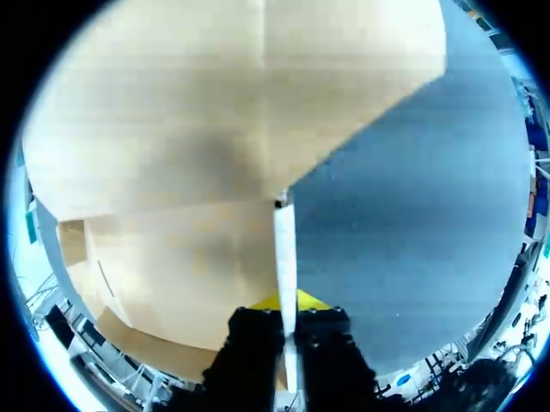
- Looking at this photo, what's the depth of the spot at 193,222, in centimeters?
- 9.8 centimeters.
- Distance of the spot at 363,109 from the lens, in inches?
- 3.0 inches.
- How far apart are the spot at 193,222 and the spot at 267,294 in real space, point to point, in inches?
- 2.5 inches.
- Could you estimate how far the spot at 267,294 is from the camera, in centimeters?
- 10.5 centimeters.
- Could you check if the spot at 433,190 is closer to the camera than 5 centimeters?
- Nope.
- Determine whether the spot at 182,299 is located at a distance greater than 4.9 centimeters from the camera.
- Yep.
